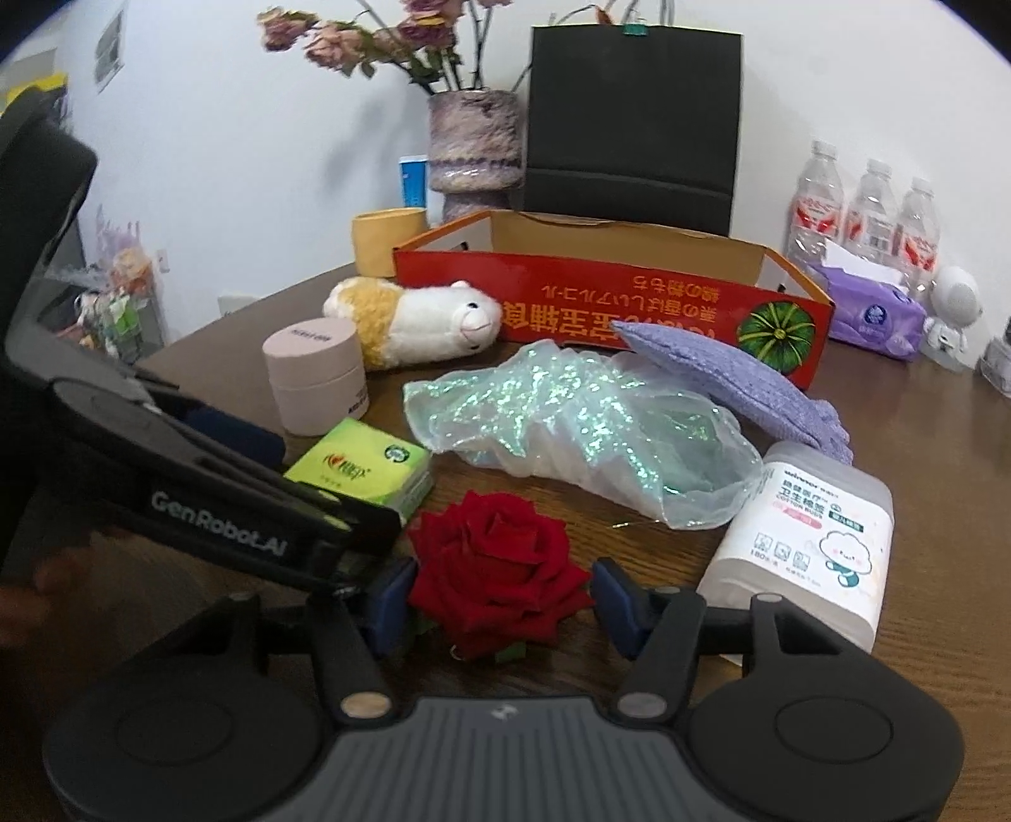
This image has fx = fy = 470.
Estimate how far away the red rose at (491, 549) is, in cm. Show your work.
Real size ≈ 4.4 cm
Edge pixels: (482, 496), (509, 645)
Size in pixels = √((509 - 482)² + (645 - 496)²) = 151 px
Distance = focal length × real size / size in pixels = 470 × 4.4 / 151 = 13.7 cm
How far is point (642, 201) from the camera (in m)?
0.46
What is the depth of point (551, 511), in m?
0.20
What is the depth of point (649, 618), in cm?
9.3
